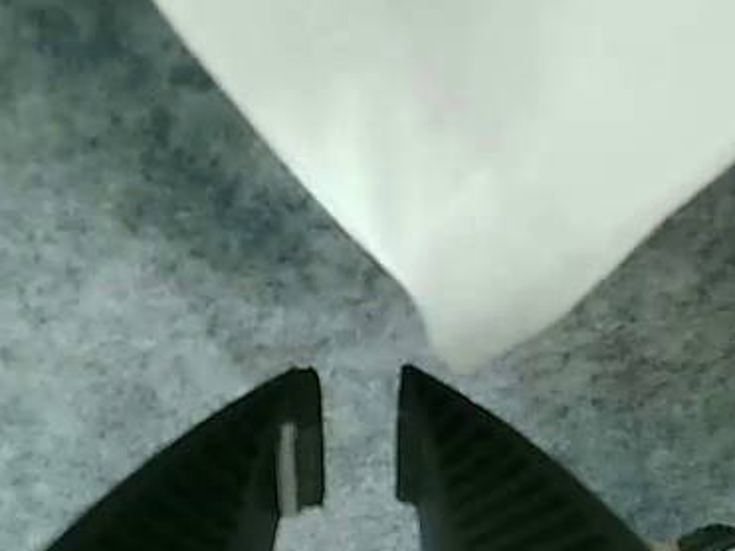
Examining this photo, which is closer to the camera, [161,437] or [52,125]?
[52,125]

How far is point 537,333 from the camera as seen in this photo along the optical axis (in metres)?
0.14

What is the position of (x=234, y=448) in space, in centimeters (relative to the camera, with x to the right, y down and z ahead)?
(-1.5, 2.0, 10.4)

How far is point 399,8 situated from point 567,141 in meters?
0.03

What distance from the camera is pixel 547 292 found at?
0.431 ft

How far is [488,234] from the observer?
12.0cm

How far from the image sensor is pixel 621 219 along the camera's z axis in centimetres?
12.3

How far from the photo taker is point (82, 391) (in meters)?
0.13

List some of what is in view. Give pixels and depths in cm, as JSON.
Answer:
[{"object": "white shirt", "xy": [539, 30], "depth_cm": 10.2}]

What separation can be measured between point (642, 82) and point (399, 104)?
0.098 feet

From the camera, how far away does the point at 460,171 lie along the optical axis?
0.11 metres

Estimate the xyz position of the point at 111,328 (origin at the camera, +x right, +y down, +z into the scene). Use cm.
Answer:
(-3.4, 0.7, 12.0)

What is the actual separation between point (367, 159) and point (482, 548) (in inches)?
1.85

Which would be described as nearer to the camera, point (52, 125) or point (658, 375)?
point (52, 125)

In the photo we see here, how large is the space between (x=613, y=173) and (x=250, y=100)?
0.05 metres

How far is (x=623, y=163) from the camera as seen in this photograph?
0.12 meters

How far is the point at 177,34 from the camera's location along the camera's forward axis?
9.3 centimetres
